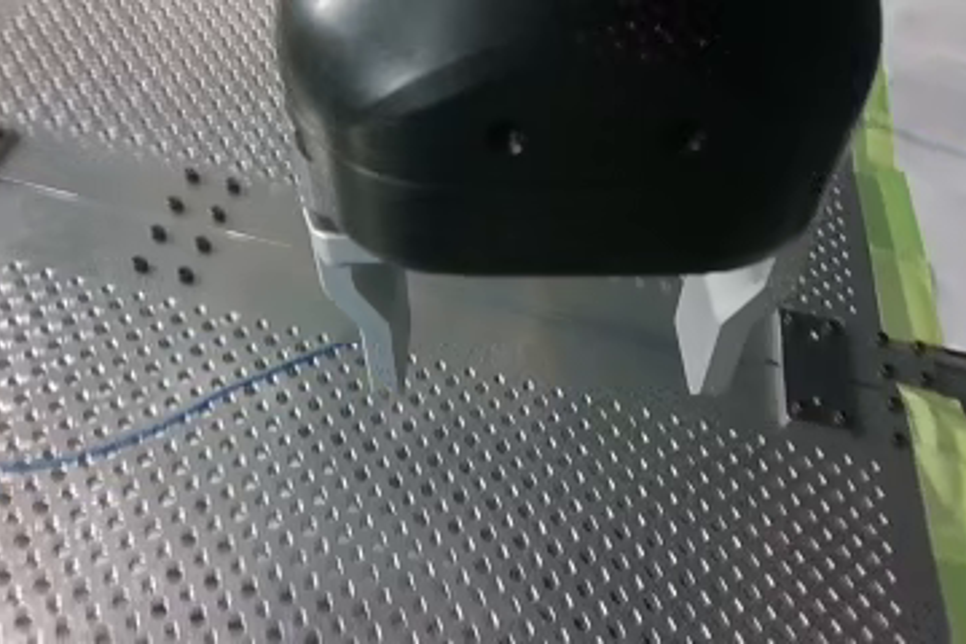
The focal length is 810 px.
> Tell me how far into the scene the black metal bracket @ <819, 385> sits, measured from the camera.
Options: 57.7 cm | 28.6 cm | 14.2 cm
57.7 cm
